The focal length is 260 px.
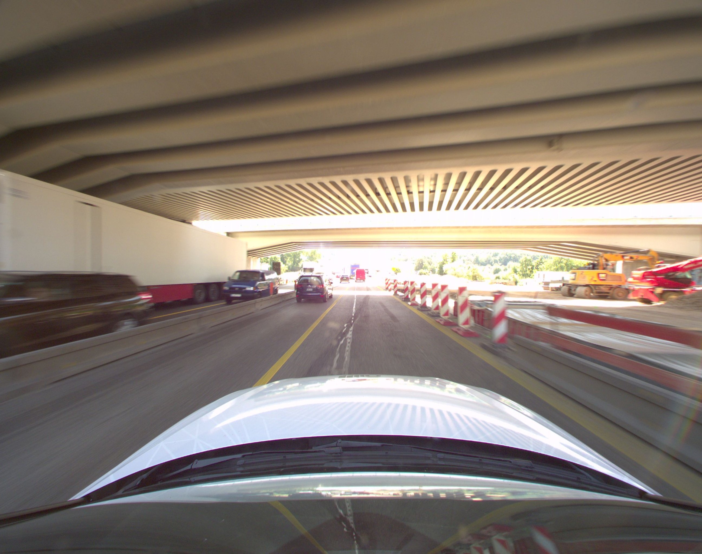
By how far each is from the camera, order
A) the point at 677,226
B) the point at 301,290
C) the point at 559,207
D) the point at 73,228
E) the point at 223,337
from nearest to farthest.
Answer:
the point at 223,337, the point at 73,228, the point at 301,290, the point at 559,207, the point at 677,226

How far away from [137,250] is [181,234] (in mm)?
2655

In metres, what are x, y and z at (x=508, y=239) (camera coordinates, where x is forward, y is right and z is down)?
(26.87, 15.65, -3.60)

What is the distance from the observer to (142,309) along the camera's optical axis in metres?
6.42

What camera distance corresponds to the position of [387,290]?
25360mm

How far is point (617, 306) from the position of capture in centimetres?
1708

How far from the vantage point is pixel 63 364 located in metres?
3.95

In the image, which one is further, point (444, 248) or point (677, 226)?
point (444, 248)

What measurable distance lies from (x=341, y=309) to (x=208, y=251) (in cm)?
838

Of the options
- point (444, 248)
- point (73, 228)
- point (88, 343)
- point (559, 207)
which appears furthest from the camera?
point (444, 248)

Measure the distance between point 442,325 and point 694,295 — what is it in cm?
1845

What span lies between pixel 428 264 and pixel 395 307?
3665mm

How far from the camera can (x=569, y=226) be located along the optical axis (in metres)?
25.3

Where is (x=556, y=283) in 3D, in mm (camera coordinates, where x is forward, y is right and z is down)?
(28458, 21722, 882)

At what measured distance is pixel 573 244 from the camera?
29.1 metres

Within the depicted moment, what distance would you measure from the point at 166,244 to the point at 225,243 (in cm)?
520

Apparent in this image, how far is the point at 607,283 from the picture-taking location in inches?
860

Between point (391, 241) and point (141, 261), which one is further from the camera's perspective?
point (391, 241)

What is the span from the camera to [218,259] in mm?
15700

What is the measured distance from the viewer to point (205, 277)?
14.4m

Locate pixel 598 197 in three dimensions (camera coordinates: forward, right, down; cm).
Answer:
(1719, 1590, -507)

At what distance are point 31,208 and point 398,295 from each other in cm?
1795

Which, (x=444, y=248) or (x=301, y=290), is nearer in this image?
(x=301, y=290)
